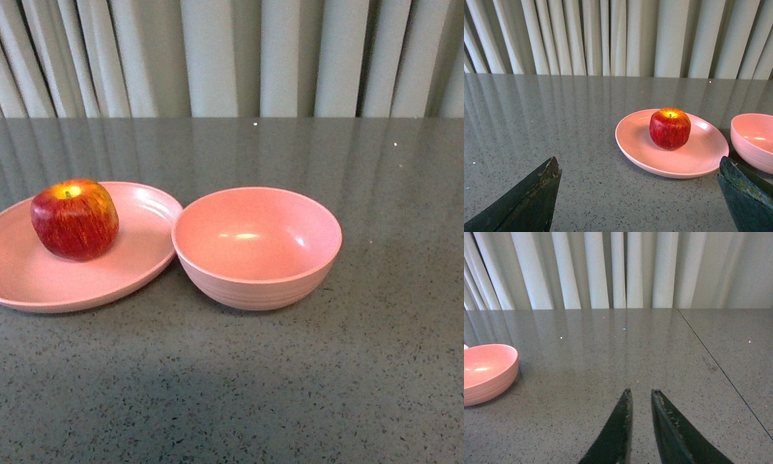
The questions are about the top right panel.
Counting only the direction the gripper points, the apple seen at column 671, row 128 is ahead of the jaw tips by 0.183 m.
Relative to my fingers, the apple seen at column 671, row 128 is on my right.
